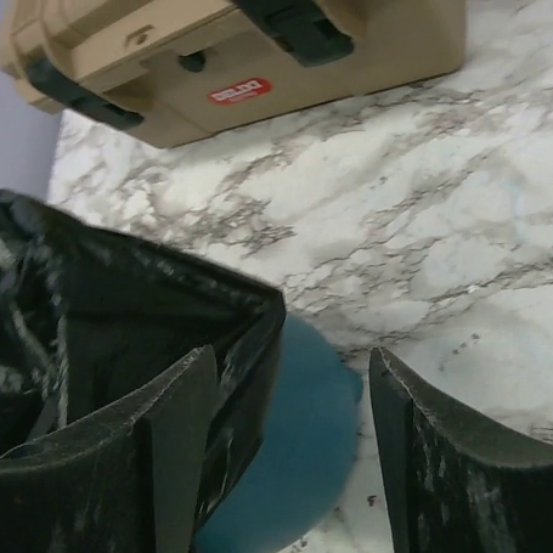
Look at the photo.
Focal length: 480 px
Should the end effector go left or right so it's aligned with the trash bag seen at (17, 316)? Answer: left
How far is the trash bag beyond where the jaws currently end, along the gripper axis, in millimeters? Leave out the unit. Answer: 53
